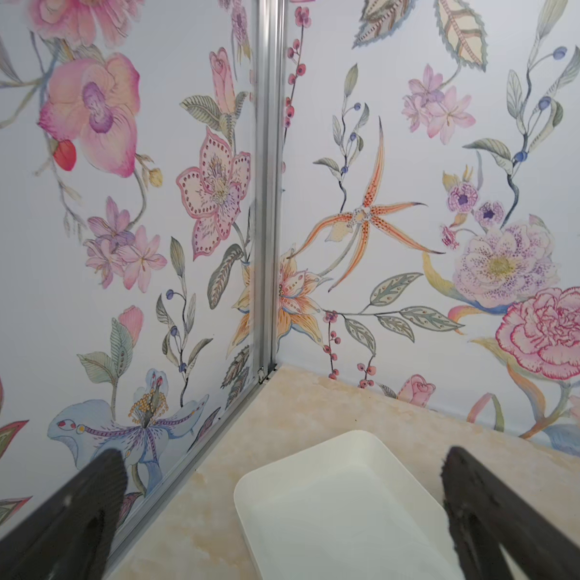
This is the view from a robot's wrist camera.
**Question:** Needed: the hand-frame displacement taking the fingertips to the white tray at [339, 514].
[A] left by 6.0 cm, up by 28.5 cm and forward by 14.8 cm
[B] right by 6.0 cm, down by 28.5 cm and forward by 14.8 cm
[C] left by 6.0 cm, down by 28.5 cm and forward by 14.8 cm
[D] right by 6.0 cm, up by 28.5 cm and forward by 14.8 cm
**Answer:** [B] right by 6.0 cm, down by 28.5 cm and forward by 14.8 cm

